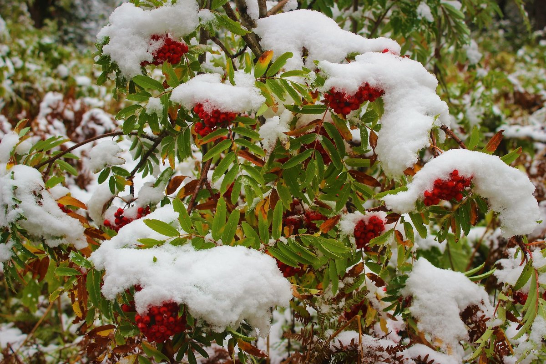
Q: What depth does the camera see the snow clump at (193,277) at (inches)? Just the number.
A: 23.2
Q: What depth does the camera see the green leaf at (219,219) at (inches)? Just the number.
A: 25.4
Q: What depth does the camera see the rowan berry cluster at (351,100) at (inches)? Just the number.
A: 25.4
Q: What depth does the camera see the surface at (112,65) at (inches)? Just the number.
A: 28.2
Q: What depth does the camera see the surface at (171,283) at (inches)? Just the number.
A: 22.9
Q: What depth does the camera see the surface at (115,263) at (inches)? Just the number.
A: 24.0
